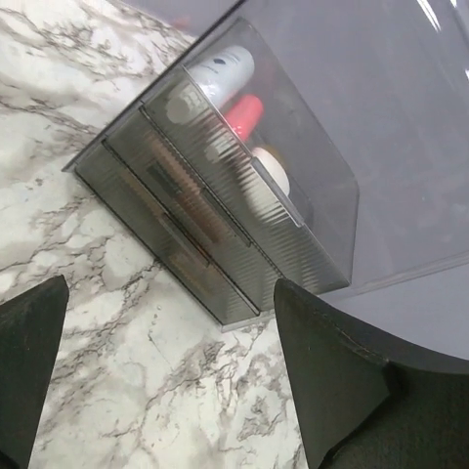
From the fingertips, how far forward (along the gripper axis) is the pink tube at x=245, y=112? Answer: ~10.0 in
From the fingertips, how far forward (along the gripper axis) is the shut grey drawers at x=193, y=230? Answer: ~6.4 in
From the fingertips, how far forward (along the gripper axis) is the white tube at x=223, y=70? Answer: ~9.7 in
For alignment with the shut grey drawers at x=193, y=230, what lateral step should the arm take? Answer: right: 0.5 in
